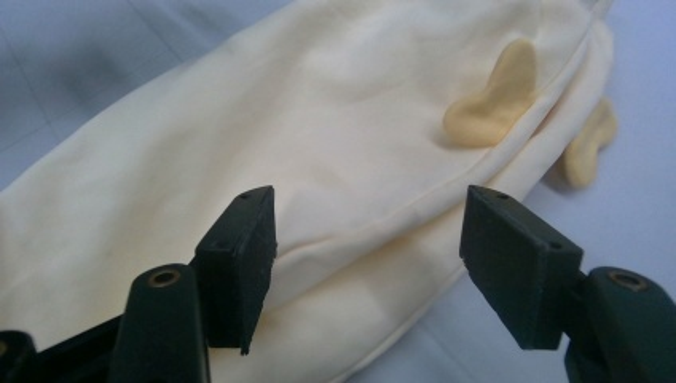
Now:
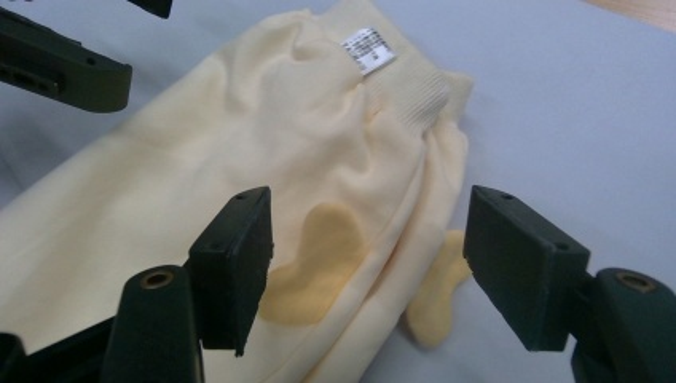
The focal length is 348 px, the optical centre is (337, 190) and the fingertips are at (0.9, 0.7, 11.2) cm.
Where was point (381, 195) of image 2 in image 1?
[554, 50]
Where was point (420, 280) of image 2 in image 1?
[580, 126]
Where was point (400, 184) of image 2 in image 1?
[568, 47]
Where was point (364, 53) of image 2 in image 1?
out of view
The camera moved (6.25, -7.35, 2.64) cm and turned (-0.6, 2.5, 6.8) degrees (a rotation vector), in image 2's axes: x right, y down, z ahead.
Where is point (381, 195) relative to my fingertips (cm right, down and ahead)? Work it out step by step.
Match in image 1: (554, 50)
Lens distortion: small
With the camera's turn undone = (554, 50) rotated by (0.6, -2.5, -6.8) degrees = (517, 26)
Parallax in y = 26 − 195 = -169 px
Pixels from centre = 26 − 190 = -164 px
Depth = (focal length × move down − pixels from centre × move ahead) / parallax = (348 × (-7.35) − (-164) × 2.64) / (-169) = (-2557.8 − (-432.96)) / (-169) = -2124.84 / (-169) = 12.6 cm
Right of the camera = (x − centre x) × depth / focal length = (381 − 337) × 12.6 / 348 = 1.6 cm
Down from the camera = (y − centre y) × depth / focal length = (195 − 190) × 12.6 / 348 = 0.2 cm
Offset = (right, down, depth) − fingertips = (1.6, 0.2, 12.6) − (0.9, 0.7, 11.2) = (0.7, -0.5, 1.4) cm
Between the fingers? maybe
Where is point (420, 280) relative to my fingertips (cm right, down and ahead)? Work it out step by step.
Match in image 1: (580, 126)
Lens distortion: small
With the camera's turn undone = (580, 126) rotated by (0.6, -2.5, -6.8) degrees = (549, 97)
Parallax in y = 97 − 280 = -183 px
Pixels from centre = 97 − 190 = -93 px
Depth = (focal length × move down − pixels from centre × move ahead) / parallax = (348 × (-7.35) − (-93) × 2.64) / (-183) = (-2557.8 − (-245.52)) / (-183) = -2312.28 / (-183) = 12.6 cm
Right of the camera = (x − centre x) × depth / focal length = (420 − 337) × 12.6 / 348 = 3.0 cm
Down from the camera = (y − centre y) × depth / focal length = (280 − 190) × 12.6 / 348 = 3.3 cm
Offset = (right, down, depth) − fingertips = (3.0, 3.3, 12.6) − (0.9, 0.7, 11.2) = (2.1, 2.6, 1.4) cm
Between the fingers? no
